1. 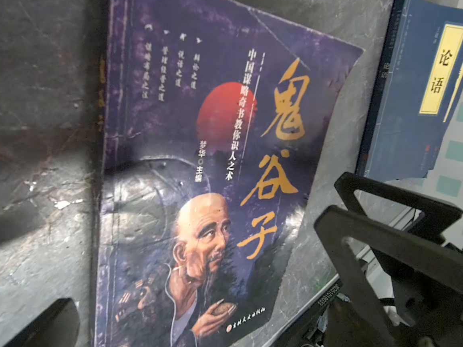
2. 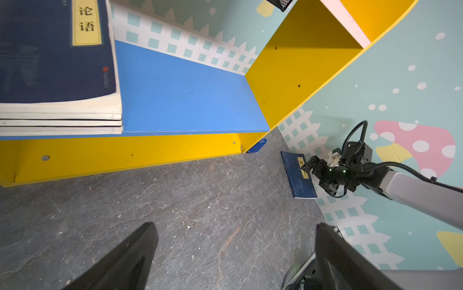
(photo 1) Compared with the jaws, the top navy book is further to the right in the image.
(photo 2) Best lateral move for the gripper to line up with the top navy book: left.
